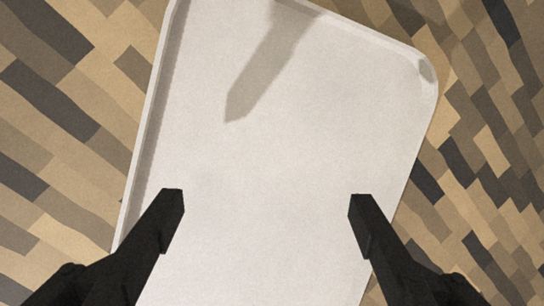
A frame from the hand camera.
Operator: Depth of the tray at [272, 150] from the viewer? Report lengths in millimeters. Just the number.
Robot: 196
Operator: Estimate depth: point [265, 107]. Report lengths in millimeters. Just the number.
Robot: 188
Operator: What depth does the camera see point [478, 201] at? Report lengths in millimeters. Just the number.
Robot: 258
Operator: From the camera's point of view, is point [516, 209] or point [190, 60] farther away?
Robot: point [516, 209]
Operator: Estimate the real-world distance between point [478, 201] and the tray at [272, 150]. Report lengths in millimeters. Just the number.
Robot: 201
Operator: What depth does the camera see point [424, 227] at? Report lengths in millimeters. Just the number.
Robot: 249
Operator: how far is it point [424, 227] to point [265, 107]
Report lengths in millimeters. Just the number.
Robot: 178
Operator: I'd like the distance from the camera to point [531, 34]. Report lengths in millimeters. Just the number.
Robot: 231
